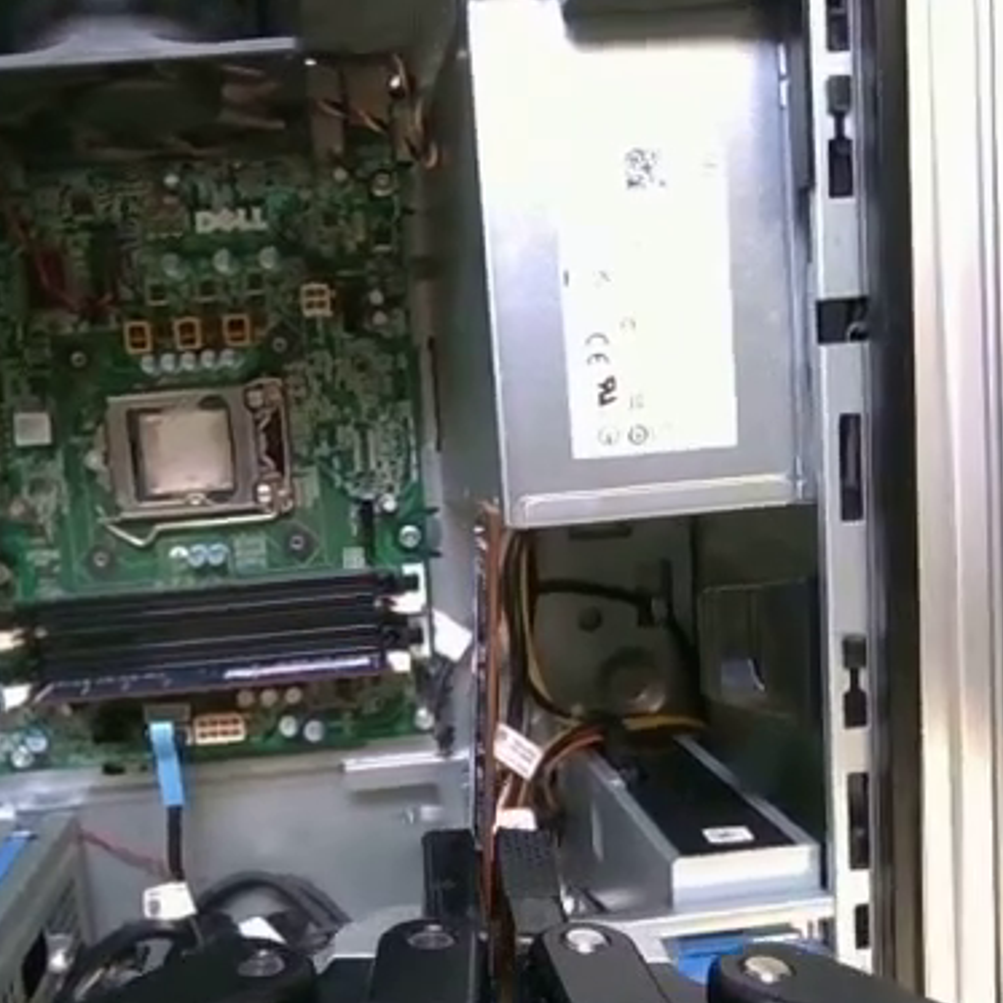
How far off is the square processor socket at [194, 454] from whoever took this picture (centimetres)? 39.6 centimetres
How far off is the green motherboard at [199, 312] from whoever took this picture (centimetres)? 39.5 centimetres
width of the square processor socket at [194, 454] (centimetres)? 4.7 centimetres
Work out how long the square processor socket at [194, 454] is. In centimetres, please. 6.7 centimetres
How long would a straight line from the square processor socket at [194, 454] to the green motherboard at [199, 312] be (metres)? 0.053 metres
